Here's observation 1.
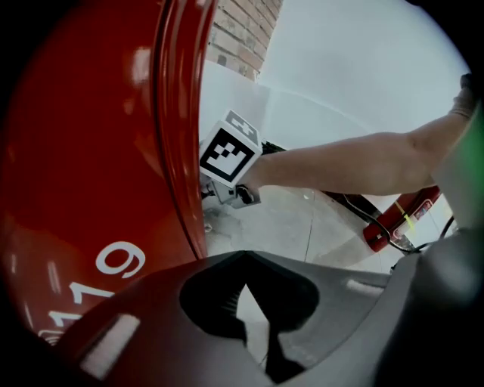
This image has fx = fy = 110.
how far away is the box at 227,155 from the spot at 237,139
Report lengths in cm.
2.2 cm.
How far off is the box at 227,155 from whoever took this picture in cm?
12.7 cm.
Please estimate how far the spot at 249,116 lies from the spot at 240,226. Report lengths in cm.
42.8 cm.
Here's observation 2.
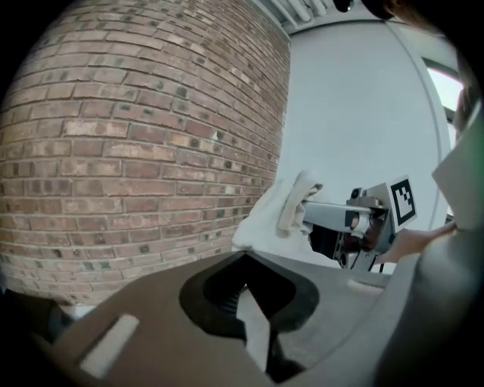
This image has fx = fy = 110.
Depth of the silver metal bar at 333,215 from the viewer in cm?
11.4 cm.
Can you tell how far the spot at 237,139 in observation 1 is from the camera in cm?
11.7 cm.
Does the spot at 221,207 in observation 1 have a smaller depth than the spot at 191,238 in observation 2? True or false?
True.
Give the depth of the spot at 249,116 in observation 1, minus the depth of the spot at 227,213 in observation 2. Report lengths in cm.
-18.2 cm.
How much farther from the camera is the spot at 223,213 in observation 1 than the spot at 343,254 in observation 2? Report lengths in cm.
15.5 cm.
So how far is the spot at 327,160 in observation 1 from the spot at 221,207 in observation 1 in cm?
25.3 cm.
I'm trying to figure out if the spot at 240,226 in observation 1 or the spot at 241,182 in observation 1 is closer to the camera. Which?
The spot at 241,182 in observation 1.
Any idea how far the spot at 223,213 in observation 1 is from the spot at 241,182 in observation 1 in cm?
12.4 cm.
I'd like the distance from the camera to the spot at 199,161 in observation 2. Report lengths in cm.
42.6 cm.
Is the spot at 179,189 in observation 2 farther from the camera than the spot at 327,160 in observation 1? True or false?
True.
